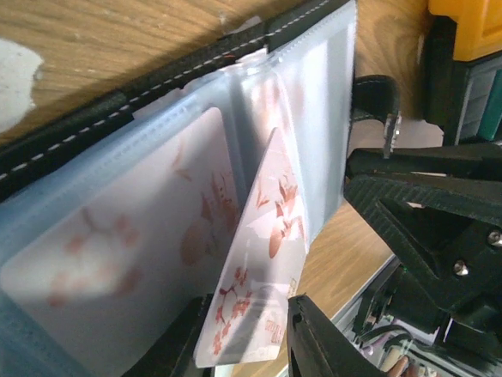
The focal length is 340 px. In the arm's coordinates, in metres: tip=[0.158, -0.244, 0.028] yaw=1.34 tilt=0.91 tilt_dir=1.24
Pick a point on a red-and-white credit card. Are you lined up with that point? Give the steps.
Red-and-white credit card: pixel (263, 261)
Going straight down, the gripper lands at: (248, 315)
Error right in the picture ≈ 0.009 m
Error up in the picture ≈ 0.012 m
Picture right, in the arm's axes = (cos(yaw), sin(yaw)) = (cos(1.34), sin(1.34)) = (0.229, 0.973)
Picture up, in the arm's axes = (-sin(yaw), cos(yaw)) = (-0.973, 0.229)
Move = error right × picture right + error up × picture up = 0.009 × (0.229, 0.973) + 0.012 × (-0.973, 0.229) = (-0.010, 0.012) m
Goal = tip + move = (0.158, -0.244) + (-0.010, 0.012) = (0.148, -0.232) m
Length of the move = √((-0.010)² + 0.012²) = 0.016 m
Lined up (within 0.02 m)? 0.016 < 0.02, so yes
